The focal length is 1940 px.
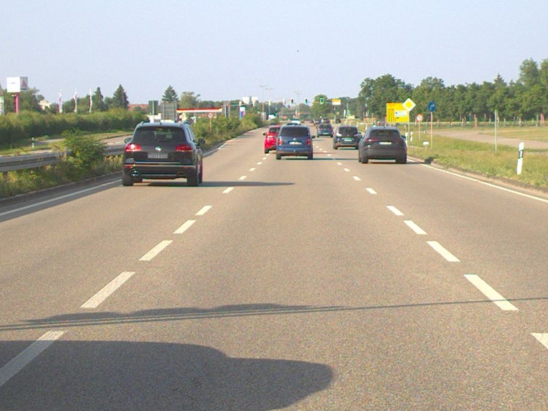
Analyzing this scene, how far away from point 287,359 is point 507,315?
3612 mm

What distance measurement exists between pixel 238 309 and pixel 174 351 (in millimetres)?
3105

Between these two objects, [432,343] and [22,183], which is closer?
[432,343]

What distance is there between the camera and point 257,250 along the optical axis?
953 inches

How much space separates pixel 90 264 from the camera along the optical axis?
2156 centimetres

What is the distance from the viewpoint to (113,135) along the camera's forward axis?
54.3 meters

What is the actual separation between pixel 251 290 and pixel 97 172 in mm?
33729

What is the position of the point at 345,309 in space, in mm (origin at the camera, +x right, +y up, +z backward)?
(604, -876, -16455)

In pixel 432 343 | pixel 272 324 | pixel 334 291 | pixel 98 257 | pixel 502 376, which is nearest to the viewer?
pixel 502 376

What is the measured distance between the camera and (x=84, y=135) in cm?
5373

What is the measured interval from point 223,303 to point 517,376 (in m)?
5.39

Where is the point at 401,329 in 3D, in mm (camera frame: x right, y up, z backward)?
(979, -942, -14850)

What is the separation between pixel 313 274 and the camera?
20193 millimetres

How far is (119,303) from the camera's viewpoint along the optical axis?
661 inches

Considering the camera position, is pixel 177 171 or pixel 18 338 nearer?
pixel 18 338

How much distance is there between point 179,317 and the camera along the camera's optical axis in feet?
51.6

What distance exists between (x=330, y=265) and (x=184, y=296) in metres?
4.16

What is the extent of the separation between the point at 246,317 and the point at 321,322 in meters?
0.73

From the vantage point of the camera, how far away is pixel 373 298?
17399 mm

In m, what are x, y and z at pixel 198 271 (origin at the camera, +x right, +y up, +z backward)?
(-0.80, -0.69, -20.68)

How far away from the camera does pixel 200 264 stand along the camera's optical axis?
70.5 feet

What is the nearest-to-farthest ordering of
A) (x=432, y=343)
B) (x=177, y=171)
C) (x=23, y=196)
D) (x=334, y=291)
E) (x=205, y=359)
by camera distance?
(x=205, y=359), (x=432, y=343), (x=334, y=291), (x=23, y=196), (x=177, y=171)
